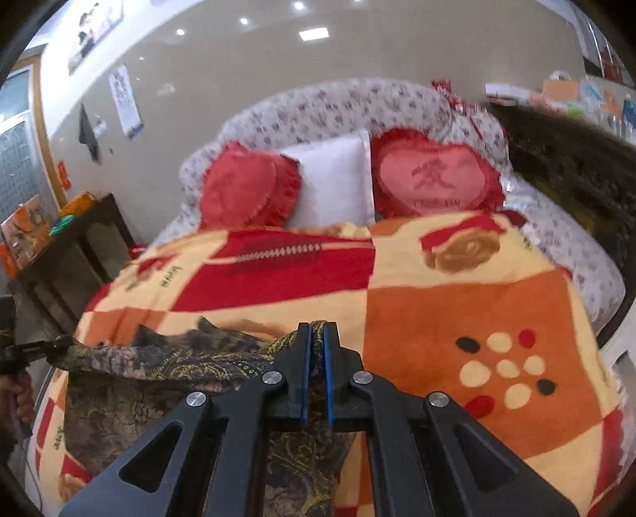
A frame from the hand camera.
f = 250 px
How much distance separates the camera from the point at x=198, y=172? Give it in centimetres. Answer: 84.5
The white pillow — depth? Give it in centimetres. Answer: 66.7
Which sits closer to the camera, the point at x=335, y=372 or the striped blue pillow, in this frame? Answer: no striped blue pillow in this image
